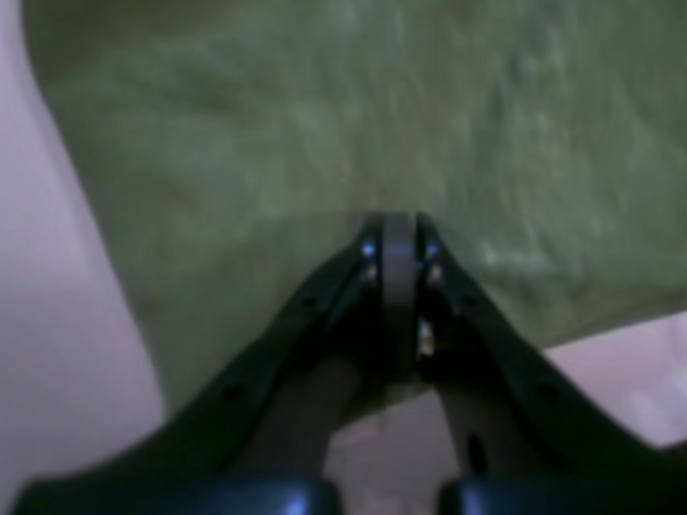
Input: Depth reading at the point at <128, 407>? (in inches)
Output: 5.1
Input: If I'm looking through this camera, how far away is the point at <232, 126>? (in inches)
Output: 5.1
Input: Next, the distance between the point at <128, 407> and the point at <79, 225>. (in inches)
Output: 2.2
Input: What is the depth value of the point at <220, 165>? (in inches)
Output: 5.1
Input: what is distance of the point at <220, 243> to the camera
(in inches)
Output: 5.2
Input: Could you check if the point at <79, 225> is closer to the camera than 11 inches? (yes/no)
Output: yes
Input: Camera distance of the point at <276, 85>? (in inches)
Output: 5.1
